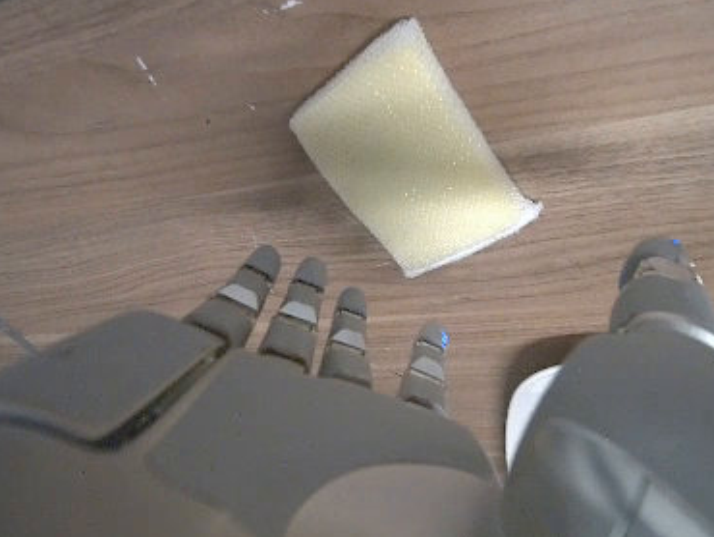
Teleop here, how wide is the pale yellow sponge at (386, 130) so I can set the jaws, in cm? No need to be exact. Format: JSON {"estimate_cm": 7}
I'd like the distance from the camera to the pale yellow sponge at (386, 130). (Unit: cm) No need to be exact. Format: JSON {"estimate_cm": 20}
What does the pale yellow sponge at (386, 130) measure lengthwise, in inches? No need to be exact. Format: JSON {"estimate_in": 4}
